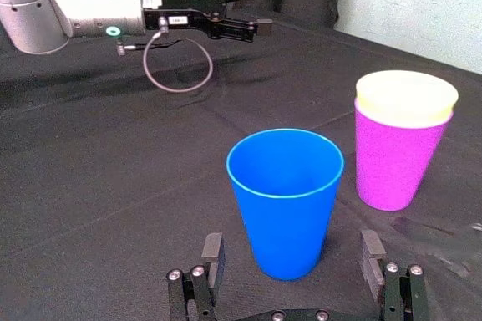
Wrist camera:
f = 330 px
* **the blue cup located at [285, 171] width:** 5 cm
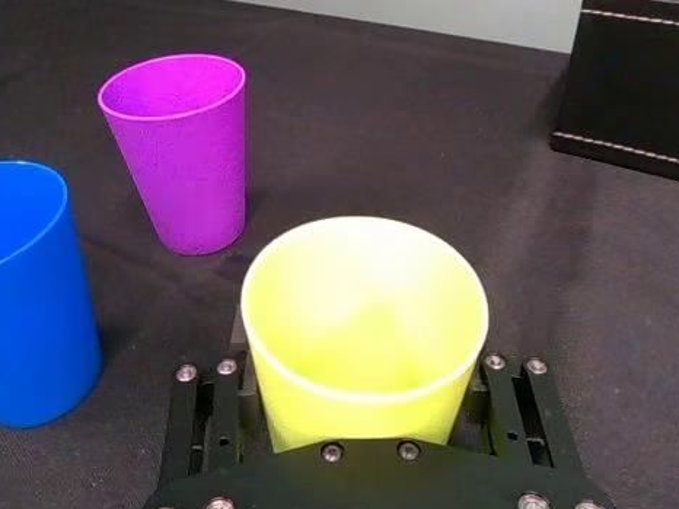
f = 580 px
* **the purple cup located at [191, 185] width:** 5 cm
